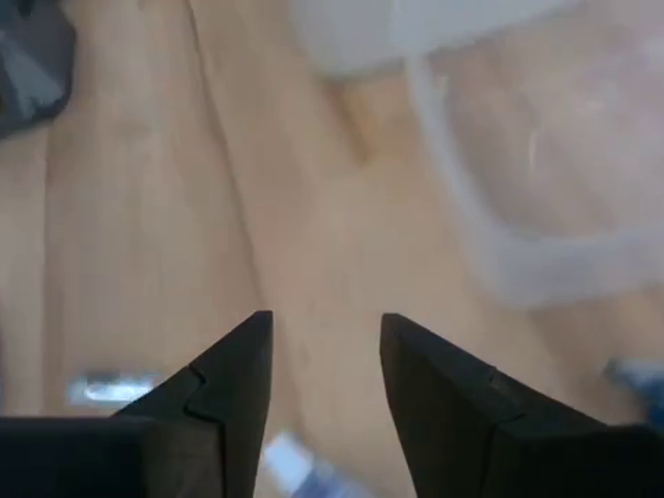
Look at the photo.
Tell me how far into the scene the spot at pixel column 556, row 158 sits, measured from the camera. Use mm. About 235 mm
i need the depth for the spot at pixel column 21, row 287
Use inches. About 10.8 in
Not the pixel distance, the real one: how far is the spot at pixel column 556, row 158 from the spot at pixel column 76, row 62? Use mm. About 375 mm
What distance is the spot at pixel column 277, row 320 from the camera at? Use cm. About 22.8 cm
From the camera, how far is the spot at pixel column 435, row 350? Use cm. About 8.5 cm
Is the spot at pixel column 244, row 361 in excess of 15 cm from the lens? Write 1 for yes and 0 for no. 0
